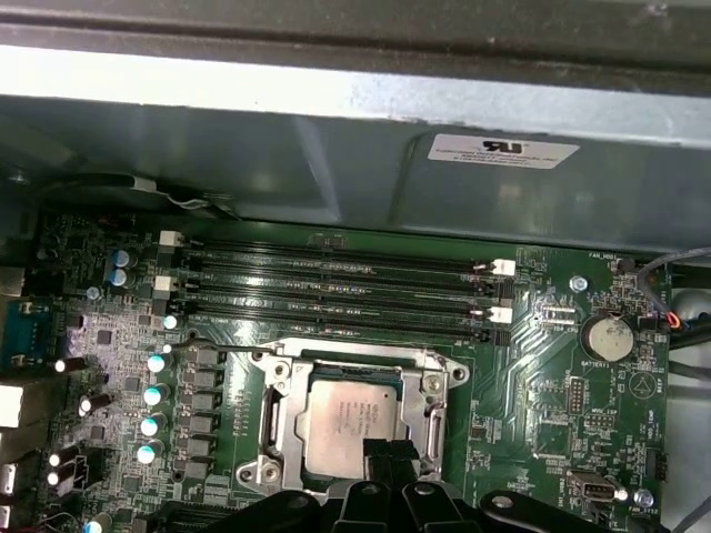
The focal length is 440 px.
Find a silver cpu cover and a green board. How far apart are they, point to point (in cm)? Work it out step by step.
Silver cpu cover: pixel (319, 415), depth ≈ 19.6 cm
Green board: pixel (544, 410), depth ≈ 20.1 cm
Gap in the image plane ≈ 10.3 cm
Depth gap = 20.1 - 19.6 = 0.5 cm
Straight-line distance = sqrt(gap in the image plane^2 + depth gap^2) = sqrt(10.3^2 + 0.5^2) = 10.3 cm
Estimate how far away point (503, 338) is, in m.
0.197
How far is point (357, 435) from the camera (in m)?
0.195
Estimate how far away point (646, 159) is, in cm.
9.4
